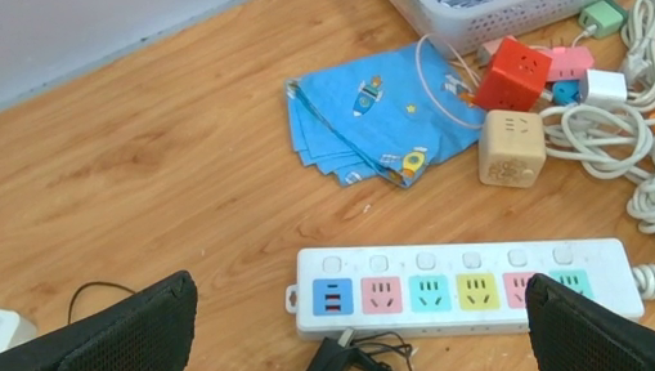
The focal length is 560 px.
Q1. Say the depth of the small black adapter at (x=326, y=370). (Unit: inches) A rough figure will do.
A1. 17 in.

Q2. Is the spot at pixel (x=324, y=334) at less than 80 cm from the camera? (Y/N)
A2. Y.

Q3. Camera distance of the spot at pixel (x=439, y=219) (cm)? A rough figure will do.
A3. 55 cm.

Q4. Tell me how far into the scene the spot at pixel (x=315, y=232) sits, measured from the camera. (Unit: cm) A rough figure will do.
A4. 55 cm.

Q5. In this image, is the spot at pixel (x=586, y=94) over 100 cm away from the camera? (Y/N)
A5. N.

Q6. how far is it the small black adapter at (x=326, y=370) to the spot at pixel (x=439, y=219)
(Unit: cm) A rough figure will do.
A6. 20 cm.

